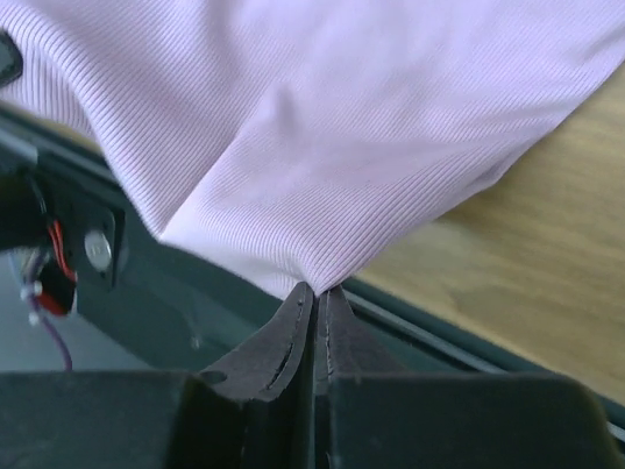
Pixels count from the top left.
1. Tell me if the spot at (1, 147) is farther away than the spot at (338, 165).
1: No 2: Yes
2
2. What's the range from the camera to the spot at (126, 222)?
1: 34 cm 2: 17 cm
1
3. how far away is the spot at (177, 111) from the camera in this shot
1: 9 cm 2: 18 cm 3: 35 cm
2
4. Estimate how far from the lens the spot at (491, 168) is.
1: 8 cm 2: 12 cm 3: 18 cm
3
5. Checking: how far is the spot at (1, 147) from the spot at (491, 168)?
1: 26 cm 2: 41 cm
2
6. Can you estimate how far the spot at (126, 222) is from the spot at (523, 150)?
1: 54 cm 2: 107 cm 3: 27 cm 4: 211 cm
3
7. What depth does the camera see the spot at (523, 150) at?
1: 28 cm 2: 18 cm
2
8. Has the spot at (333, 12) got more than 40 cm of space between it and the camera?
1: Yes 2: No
2
